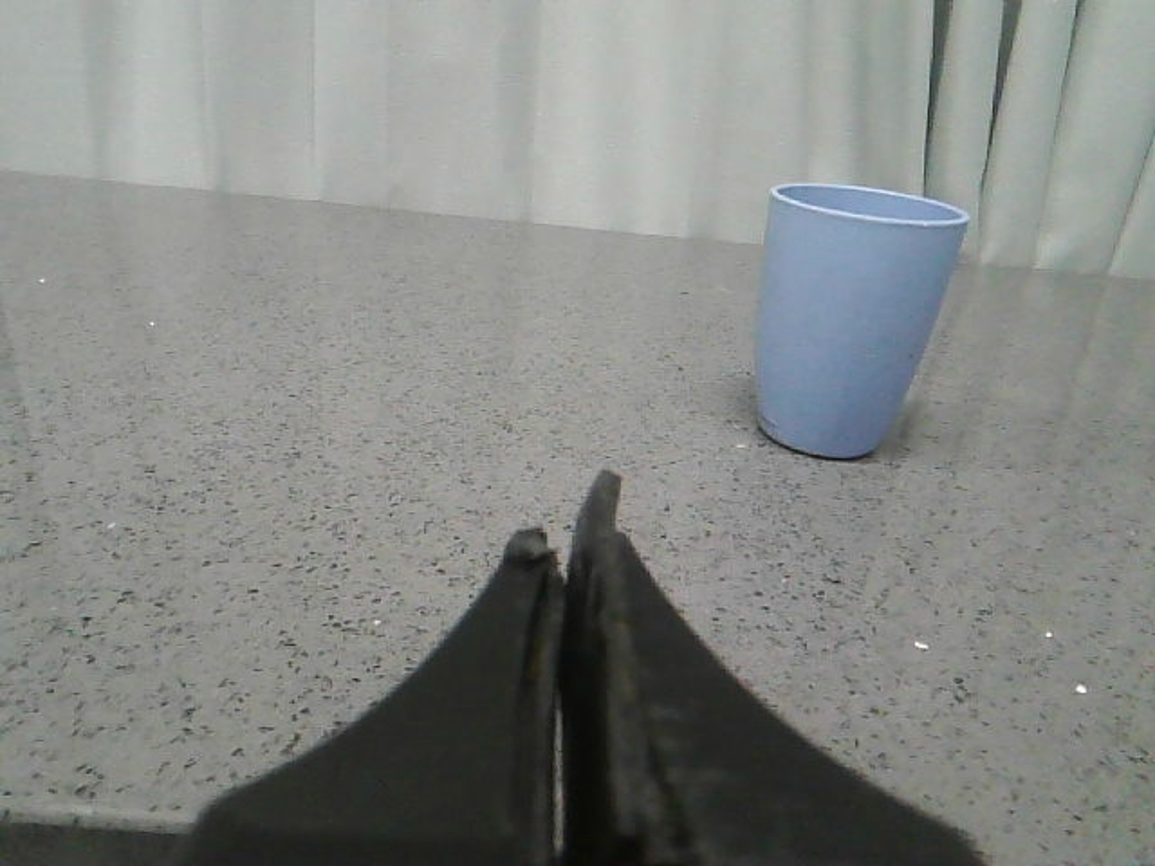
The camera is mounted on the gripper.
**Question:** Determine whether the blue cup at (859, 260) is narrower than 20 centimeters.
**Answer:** yes

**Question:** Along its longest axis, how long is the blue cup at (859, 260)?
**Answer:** It comes to about 12.1 centimeters.

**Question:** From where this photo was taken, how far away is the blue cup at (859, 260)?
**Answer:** It's about 33.4 centimeters away.

